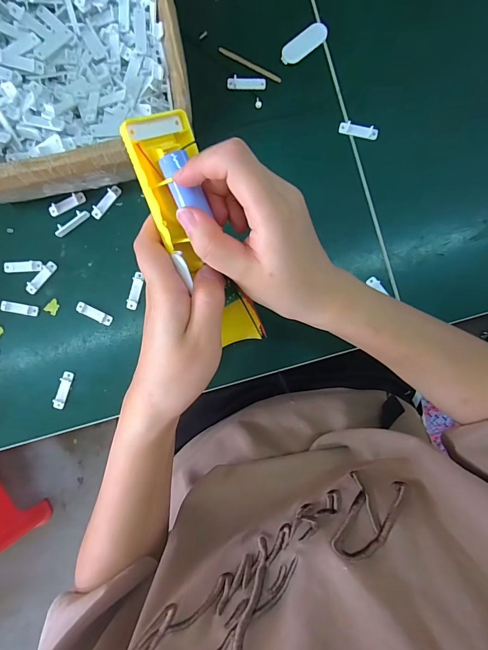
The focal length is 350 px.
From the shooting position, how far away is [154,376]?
0.737ft

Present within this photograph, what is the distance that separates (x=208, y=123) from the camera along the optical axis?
34.5 centimetres

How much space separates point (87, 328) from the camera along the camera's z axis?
350mm

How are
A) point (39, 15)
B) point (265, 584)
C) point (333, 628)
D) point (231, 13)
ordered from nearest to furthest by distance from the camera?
point (333, 628), point (265, 584), point (39, 15), point (231, 13)

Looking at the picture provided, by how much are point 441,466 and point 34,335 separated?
378mm

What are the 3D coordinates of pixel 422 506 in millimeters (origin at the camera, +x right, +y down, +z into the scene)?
(123, 125, 244)

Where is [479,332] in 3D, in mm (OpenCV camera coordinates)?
(732, 24, 1100)

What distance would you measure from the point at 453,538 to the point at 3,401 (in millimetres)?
398

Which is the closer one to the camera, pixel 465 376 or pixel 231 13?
pixel 465 376

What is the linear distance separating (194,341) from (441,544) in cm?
19.0

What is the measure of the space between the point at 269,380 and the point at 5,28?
0.420 metres

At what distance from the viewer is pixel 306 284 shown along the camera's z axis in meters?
0.218

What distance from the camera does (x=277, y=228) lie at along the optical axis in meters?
0.193

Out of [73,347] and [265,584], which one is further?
[73,347]

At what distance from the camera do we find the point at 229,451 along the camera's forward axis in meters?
0.389

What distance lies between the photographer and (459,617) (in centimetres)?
17.0

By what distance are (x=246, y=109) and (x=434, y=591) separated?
1.313 feet

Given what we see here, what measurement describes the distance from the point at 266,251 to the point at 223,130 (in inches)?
8.34

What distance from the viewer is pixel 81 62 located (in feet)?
1.024

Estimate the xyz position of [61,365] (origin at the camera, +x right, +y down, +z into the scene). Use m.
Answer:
(-0.181, 0.041, 0.351)

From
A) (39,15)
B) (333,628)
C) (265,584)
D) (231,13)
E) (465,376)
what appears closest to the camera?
(333,628)

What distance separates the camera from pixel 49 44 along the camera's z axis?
0.989 ft

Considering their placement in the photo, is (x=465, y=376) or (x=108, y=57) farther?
(x=108, y=57)
